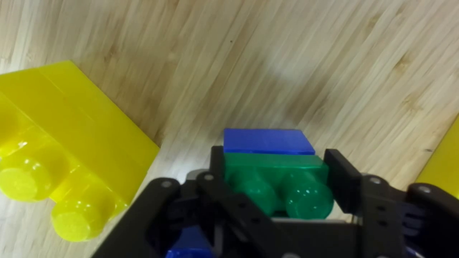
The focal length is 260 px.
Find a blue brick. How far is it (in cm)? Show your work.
Pixel: (244, 141)
Opposite edges: (223, 140), (308, 142)
Size in pixels = √((308 - 223)² + (142 - 140)²) = 85 px
Actual size ≈ 6.0 cm
Distance = focal length × actual size / size in pixels = 260 × 6.0 / 85 = 18.4 cm
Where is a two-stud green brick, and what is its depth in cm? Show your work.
Pixel: (281, 180)
Opposite edges: (277, 211), (279, 154)
Size in pixels = √((279 - 277)² + (211 - 154)²) = 57 px
Actual size ≈ 3.4 cm
Distance = focal length × actual size / size in pixels = 260 × 3.4 / 57 = 15.5 cm
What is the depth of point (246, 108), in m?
0.21
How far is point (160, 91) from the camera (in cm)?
19.9
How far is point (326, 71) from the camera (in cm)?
19.6
